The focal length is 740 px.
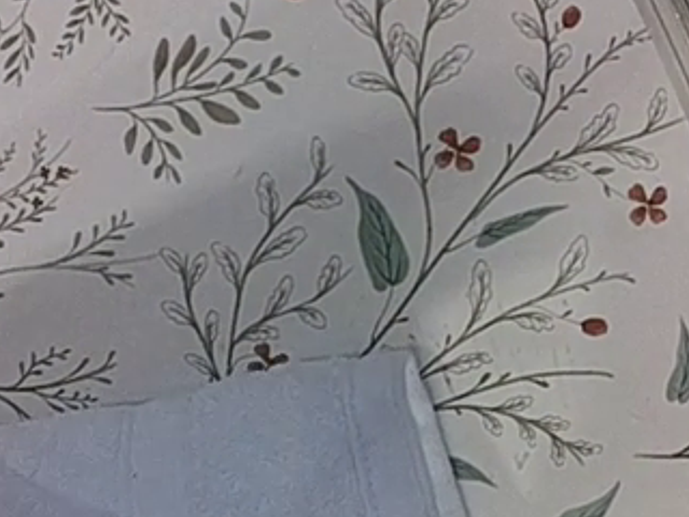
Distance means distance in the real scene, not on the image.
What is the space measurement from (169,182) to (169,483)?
9.2 cm

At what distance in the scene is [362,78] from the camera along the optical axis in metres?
0.224

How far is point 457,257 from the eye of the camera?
22.0cm

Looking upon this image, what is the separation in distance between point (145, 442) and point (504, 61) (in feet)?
0.528

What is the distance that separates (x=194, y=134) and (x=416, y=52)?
74 millimetres

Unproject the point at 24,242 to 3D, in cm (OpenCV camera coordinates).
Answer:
(-10.8, -0.6, 23.3)

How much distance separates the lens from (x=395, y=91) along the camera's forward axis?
223 millimetres

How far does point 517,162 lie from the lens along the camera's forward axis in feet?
0.719

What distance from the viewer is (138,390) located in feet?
0.748

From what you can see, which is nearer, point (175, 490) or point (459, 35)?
point (175, 490)

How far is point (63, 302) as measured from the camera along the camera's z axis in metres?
0.231

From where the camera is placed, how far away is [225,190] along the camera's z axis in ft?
0.744

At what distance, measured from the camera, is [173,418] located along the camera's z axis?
0.723 feet

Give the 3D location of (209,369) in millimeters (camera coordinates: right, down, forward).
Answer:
(-42, 34, 226)

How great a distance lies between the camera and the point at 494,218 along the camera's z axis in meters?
0.219

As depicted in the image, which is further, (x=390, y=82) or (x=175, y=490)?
(x=390, y=82)

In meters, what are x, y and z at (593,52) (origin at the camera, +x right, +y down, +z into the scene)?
(0.078, -0.066, 0.217)

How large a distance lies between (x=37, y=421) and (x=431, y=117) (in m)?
0.163

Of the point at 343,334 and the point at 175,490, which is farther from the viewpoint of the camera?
the point at 343,334

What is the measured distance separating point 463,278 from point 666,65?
9.7 centimetres

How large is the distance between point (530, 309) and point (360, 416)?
61mm
